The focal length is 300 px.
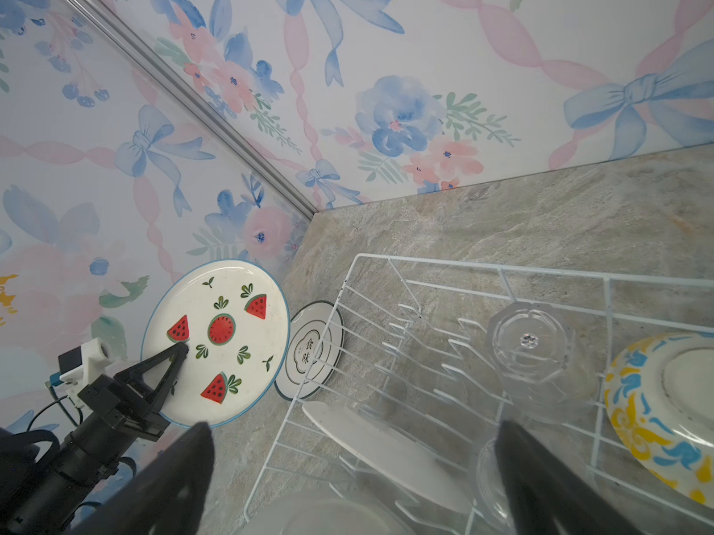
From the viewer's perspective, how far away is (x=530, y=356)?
9.51 inches

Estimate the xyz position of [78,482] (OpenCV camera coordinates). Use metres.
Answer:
(-0.293, 0.212, 0.313)

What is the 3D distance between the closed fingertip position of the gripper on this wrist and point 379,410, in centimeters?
36.2

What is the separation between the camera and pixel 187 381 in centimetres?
38.8

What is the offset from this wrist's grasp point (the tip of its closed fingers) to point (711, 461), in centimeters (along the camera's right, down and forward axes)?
(22.6, 6.4, 9.7)

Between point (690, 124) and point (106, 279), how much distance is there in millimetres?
885

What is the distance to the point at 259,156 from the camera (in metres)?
0.746

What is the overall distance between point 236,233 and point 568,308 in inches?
26.67

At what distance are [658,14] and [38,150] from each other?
0.833 meters

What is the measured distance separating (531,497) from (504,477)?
1.2 centimetres

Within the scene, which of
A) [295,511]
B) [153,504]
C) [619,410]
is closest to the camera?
[153,504]

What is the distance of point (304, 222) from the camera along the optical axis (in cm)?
87.8

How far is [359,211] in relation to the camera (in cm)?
70.6

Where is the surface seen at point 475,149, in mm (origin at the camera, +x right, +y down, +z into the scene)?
(190, -179, 488)

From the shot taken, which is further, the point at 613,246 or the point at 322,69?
the point at 322,69

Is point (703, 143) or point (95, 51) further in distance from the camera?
point (95, 51)

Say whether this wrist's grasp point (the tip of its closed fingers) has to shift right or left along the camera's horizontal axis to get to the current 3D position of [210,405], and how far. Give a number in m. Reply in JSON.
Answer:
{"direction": "left", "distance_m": 0.184}

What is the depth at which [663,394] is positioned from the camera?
21.2 centimetres

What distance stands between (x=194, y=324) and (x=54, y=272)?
30.3cm

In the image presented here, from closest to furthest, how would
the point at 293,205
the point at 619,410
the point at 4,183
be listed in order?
the point at 619,410
the point at 4,183
the point at 293,205

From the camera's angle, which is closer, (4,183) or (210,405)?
(210,405)

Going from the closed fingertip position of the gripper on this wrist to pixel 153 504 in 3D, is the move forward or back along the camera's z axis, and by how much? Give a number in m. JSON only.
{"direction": "back", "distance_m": 0.028}

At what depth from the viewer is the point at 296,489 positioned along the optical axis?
1.467 ft

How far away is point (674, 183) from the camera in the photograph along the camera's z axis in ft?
1.115

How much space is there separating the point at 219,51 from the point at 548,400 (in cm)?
67.2

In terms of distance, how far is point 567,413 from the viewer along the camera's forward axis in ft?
0.871

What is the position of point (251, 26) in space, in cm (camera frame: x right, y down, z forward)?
(-16.4, -35.1, 46.6)
